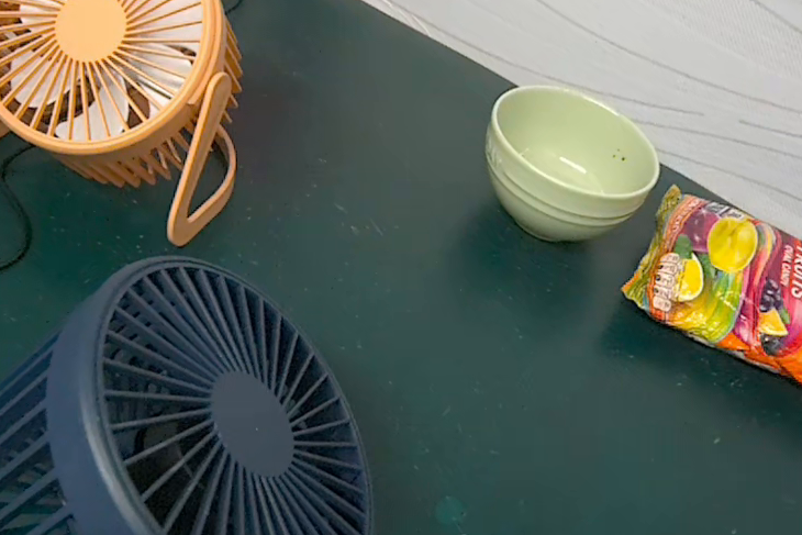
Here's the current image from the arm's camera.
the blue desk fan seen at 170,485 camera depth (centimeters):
21.6
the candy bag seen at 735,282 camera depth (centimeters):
47.0
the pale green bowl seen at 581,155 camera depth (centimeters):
53.8
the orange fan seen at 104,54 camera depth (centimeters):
38.8
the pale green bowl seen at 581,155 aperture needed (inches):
4.6
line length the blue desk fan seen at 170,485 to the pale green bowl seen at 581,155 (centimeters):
40.4
